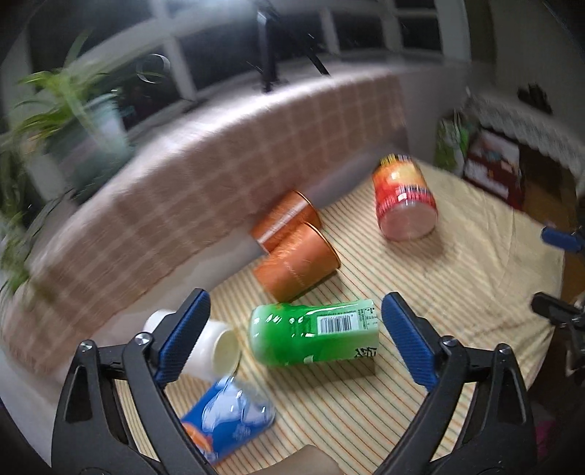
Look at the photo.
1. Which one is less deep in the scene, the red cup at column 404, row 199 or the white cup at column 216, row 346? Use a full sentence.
Comparing the red cup at column 404, row 199 with the white cup at column 216, row 346, the nearer to the camera is the white cup.
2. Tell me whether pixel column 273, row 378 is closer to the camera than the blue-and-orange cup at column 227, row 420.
no
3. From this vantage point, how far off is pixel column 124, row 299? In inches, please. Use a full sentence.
Pixel column 124, row 299 sits 7.9 inches from the camera.
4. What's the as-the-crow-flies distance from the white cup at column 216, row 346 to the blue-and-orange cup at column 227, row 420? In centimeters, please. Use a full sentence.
The actual distance between the white cup at column 216, row 346 and the blue-and-orange cup at column 227, row 420 is close to 6.9 centimeters.
